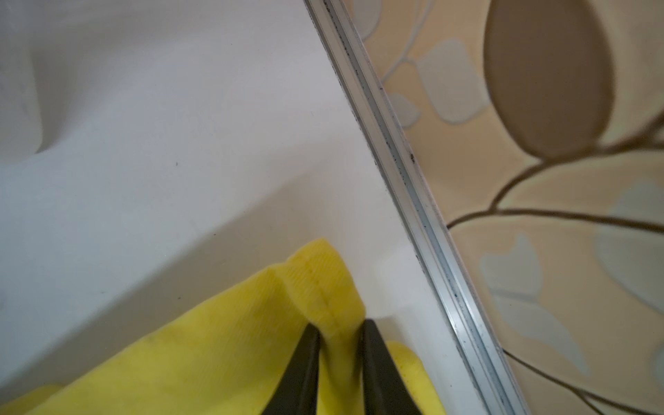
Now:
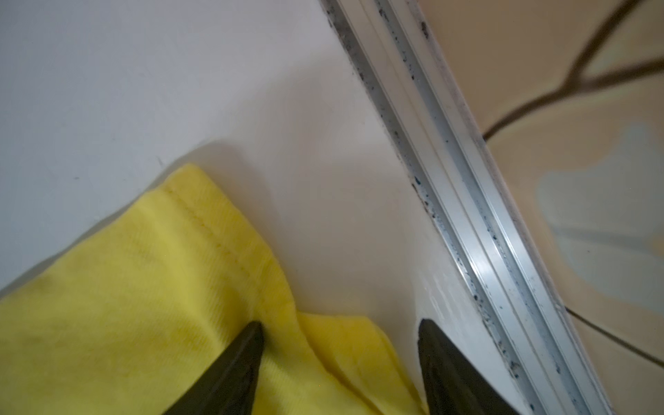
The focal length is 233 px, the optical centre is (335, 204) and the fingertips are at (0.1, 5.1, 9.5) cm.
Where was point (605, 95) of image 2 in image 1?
[508, 219]
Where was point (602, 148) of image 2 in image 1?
[509, 245]
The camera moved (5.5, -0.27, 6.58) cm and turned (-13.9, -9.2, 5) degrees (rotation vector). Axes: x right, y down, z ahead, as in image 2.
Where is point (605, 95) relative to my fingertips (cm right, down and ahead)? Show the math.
Match in image 1: (508, 219)
Lens distortion: small, but non-square pixels can throw off triangulation
Depth by eye ≈ 9.1 cm
Right of the camera ≈ 10.6 cm
Down from the camera ≈ -4.0 cm
Offset = (right, down, depth) − fingertips = (10.6, -4.0, 9.1) − (0.1, 5.1, 9.5) = (10.5, -9.1, -0.4) cm
Would closing now pinch that exact spot? no
